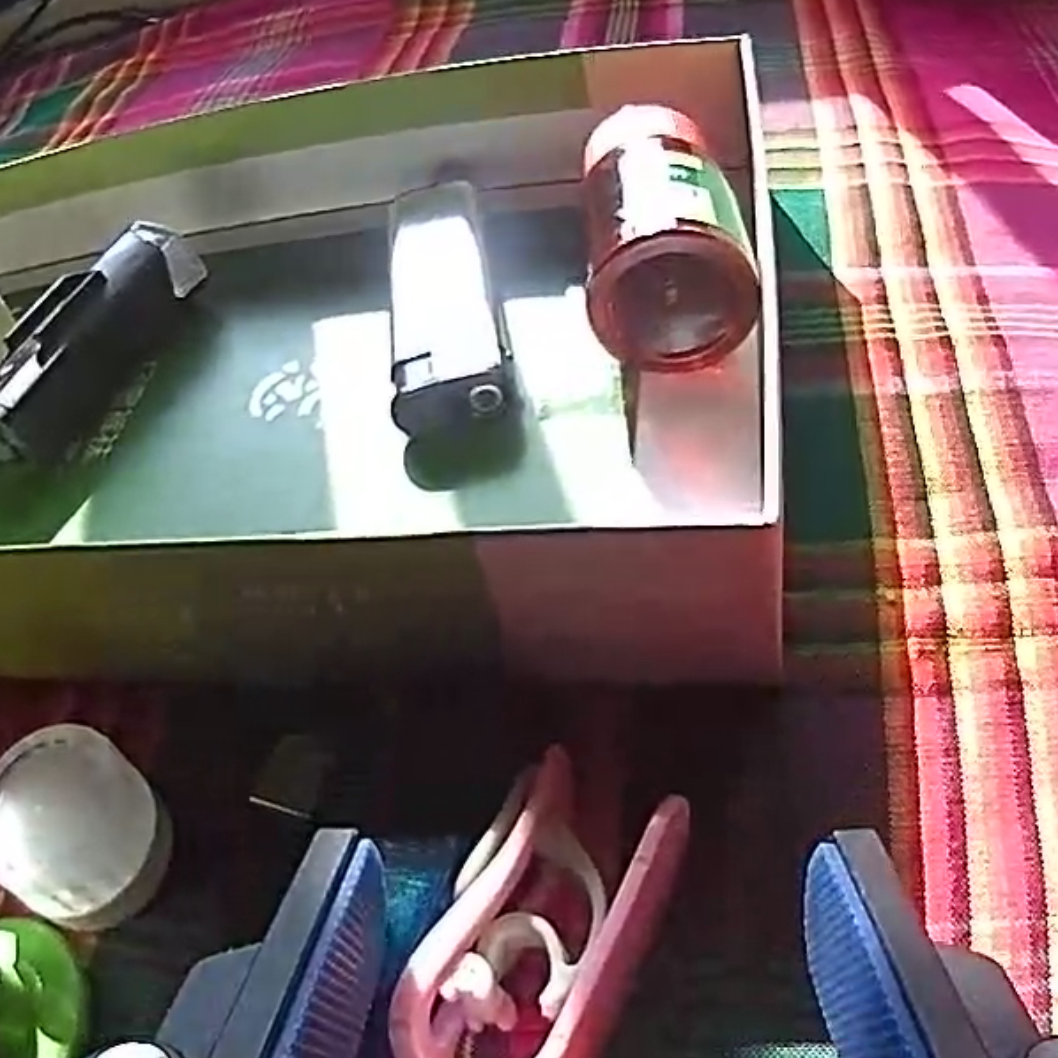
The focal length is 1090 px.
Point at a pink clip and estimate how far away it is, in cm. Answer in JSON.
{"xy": [450, 989], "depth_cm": 11.8}
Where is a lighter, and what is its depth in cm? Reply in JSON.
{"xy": [450, 351], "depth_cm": 19.6}
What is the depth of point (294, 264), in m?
0.25
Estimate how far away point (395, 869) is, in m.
0.14
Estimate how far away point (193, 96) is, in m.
0.34
